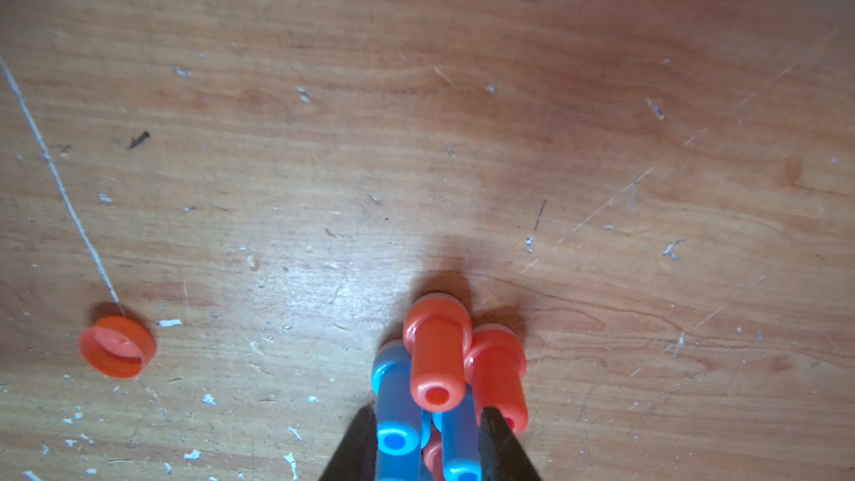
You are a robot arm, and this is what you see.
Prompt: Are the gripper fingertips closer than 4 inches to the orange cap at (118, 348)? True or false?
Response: false

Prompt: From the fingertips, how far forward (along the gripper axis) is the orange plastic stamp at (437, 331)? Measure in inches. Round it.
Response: 1 inch

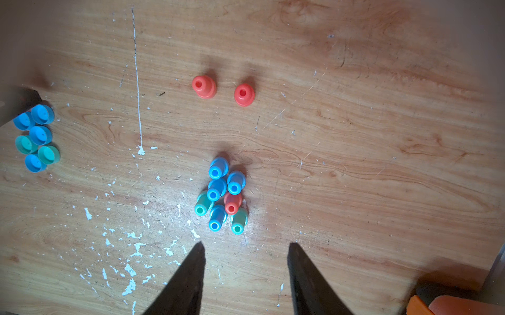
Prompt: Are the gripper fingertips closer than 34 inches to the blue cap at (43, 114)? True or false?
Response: true

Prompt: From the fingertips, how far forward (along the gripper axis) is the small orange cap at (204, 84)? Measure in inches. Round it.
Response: 6 inches

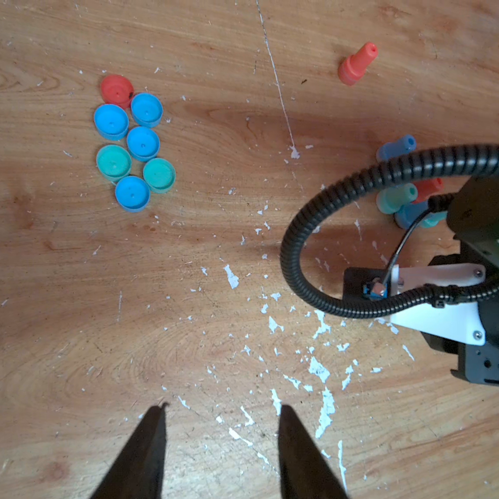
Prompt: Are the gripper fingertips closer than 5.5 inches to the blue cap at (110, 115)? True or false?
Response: false

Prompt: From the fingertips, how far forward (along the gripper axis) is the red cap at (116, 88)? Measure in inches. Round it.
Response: 9 inches

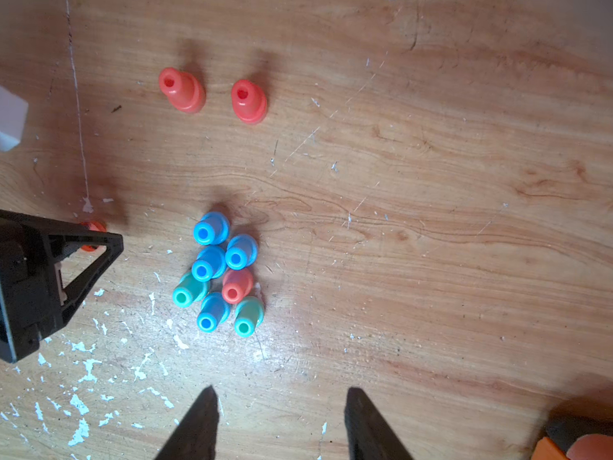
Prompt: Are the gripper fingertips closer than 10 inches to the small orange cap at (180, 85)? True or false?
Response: true

